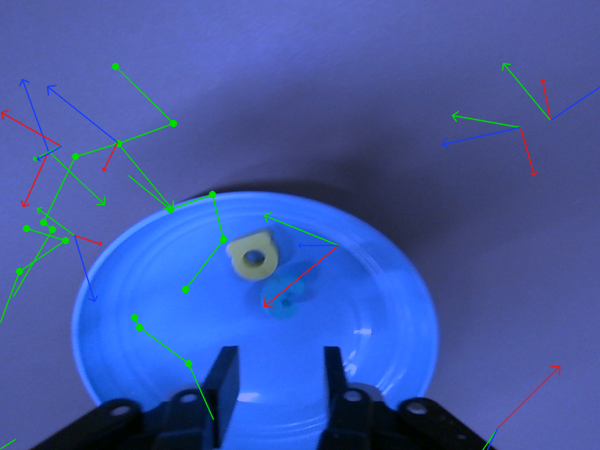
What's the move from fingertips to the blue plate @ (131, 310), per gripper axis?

left by 3.3 in, up by 0.6 in, forward by 1.5 in

